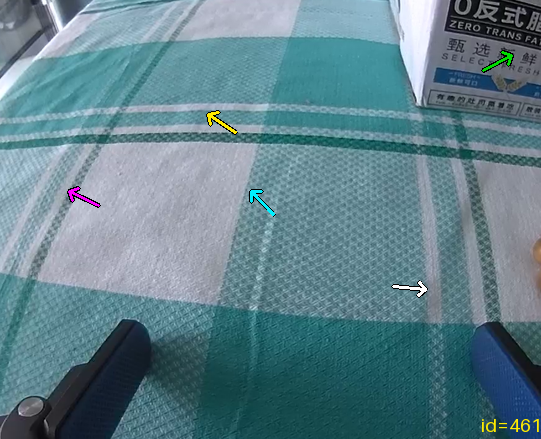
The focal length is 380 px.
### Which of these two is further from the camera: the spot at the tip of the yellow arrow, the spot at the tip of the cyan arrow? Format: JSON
{"estimate": "spot at the tip of the yellow arrow"}

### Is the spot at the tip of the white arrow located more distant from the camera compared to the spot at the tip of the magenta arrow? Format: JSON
{"estimate": false}

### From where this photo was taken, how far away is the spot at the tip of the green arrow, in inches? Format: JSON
{"estimate_in": 5.3}

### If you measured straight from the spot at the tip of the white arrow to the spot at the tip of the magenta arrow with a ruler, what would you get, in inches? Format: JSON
{"estimate_in": 6.0}

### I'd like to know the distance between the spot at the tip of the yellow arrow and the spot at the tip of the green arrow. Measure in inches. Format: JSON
{"estimate_in": 5.7}

